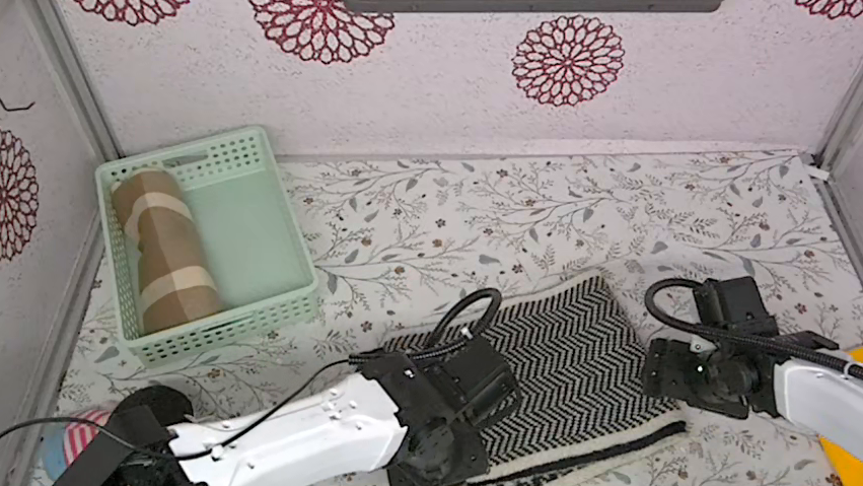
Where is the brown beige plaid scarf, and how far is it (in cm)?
(176, 282), 100.3 cm
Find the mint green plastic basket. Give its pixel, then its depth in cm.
(203, 246), 116.0 cm
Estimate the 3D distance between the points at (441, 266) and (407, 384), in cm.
49.4
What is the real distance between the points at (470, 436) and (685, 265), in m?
0.492
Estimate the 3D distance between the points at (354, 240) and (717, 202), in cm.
57.1
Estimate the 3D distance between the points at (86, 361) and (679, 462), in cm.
77.5
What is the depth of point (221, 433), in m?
0.495
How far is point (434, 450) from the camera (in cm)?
62.3
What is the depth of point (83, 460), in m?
0.469
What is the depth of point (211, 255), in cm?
113.4
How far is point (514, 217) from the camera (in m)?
1.177
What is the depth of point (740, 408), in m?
0.846
